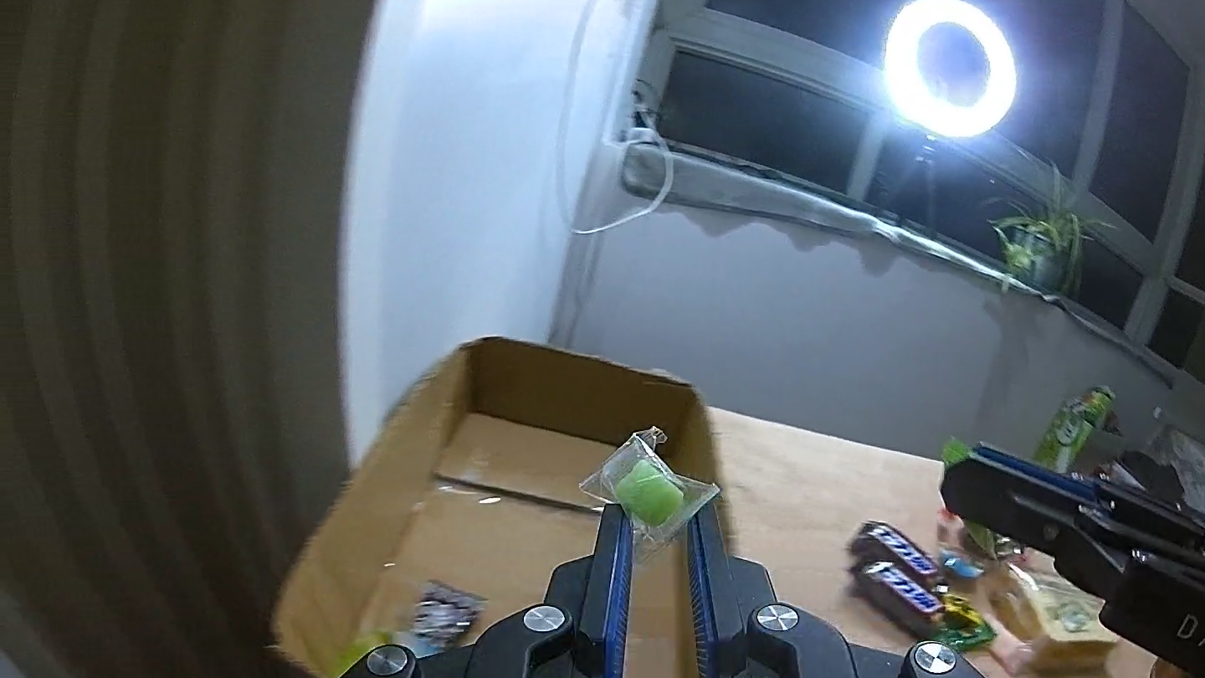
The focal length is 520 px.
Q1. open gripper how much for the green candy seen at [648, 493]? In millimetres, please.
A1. about 15 mm

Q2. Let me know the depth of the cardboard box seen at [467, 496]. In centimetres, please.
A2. about 27.9 cm

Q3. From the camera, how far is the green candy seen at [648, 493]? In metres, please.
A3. about 0.119 m

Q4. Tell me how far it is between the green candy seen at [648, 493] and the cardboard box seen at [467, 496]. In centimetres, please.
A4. about 19.7 cm

